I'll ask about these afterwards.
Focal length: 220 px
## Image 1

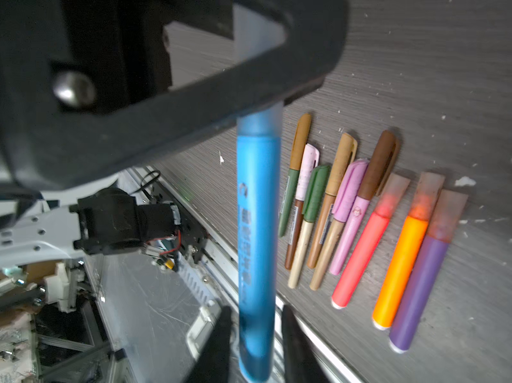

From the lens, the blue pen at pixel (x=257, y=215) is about 68mm away.
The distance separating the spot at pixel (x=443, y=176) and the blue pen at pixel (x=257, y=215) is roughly 175mm.
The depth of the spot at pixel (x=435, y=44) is 170mm.
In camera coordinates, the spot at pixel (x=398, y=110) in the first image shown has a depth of 186mm.
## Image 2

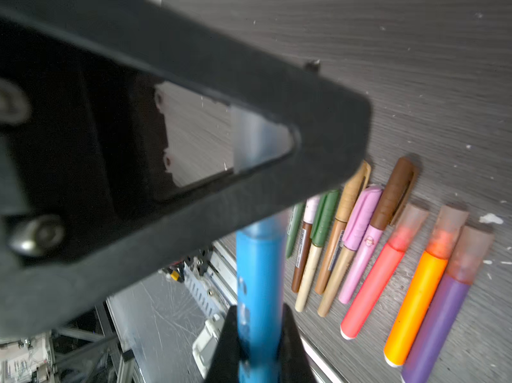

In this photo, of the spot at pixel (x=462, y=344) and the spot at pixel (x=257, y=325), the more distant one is the spot at pixel (x=462, y=344).
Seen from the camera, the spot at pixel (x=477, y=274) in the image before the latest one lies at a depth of 156mm.
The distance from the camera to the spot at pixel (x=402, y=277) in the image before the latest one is 177mm.
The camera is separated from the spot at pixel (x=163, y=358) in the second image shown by 489mm.
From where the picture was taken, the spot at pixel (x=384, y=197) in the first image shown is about 185mm away.
